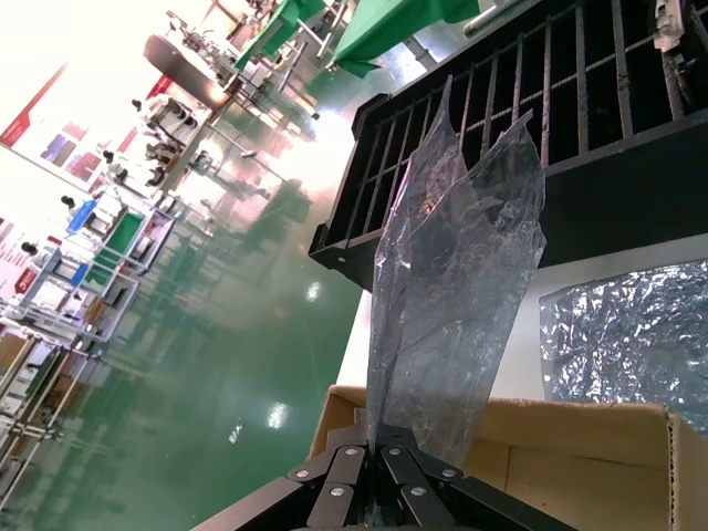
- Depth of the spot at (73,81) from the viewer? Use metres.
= 6.26
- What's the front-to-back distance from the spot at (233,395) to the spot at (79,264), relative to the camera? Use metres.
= 2.86
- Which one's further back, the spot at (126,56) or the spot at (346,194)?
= spot at (126,56)
